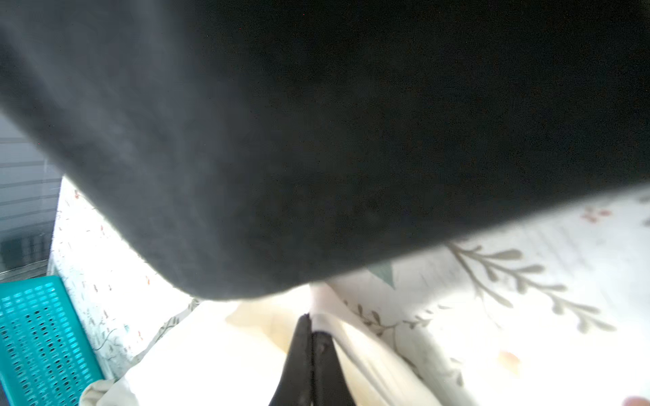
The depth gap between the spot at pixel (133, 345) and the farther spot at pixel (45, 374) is 10.1 cm.
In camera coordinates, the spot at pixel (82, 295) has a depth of 41.6 cm.
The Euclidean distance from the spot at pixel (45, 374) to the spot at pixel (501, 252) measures 70.1 cm.
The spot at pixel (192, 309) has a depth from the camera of 19.7 cm.
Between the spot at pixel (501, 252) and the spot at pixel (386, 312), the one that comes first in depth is the spot at pixel (501, 252).
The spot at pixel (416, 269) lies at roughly 8.8 cm from the camera.
